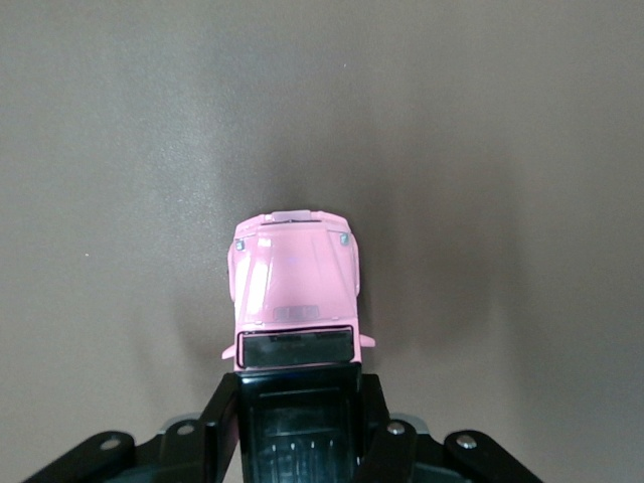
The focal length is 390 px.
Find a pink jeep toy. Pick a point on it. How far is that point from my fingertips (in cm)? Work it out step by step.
Where the fingertips would meet: at (300, 393), depth: about 16.4 cm
Pink jeep toy: at (294, 269), depth: about 14.6 cm
Forward = object depth - fingertip depth = 14.6 - 16.4 = -1.8 cm
Right of the fingertips: about -0.1 cm
Down from the fingertips: about -5.4 cm
Straight-line distance = sqrt(forward^2 + right^2 + down^2) = sqrt((-1.8)^2 + (-0.1)^2 + (-5.4)^2) = 5.7 cm
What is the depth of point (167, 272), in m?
0.17
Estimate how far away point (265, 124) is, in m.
0.17
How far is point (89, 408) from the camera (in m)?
0.18
